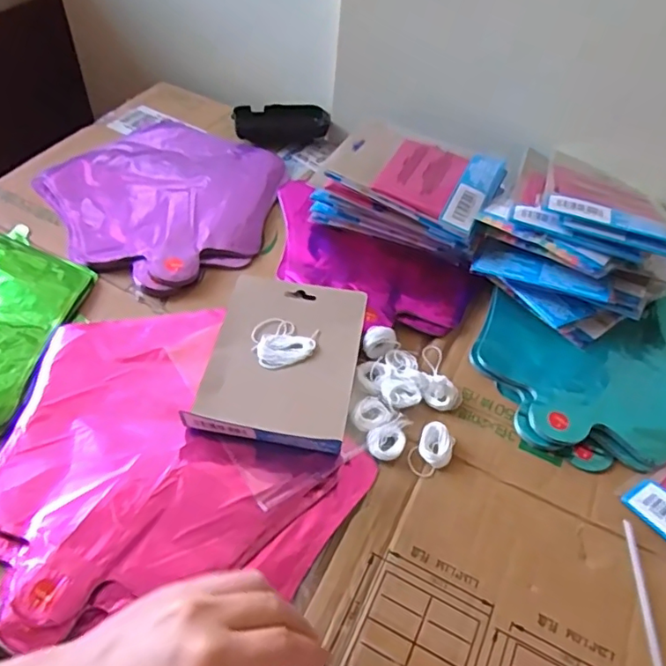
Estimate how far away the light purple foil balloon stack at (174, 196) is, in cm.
57.5
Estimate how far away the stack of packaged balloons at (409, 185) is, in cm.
55.5
